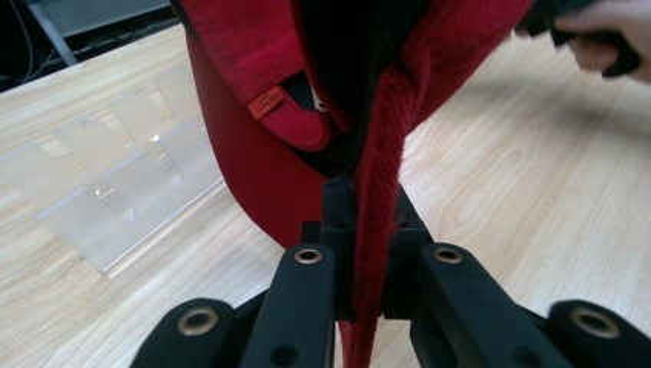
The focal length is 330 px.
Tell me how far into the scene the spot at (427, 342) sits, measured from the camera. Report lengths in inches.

approximately 2.9 inches

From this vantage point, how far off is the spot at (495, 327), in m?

approximately 0.053 meters

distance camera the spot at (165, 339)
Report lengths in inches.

approximately 2.1 inches

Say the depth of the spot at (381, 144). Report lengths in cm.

approximately 6.8 centimeters

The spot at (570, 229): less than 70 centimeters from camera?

yes

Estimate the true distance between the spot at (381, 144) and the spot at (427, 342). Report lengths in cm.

approximately 4.5 centimeters

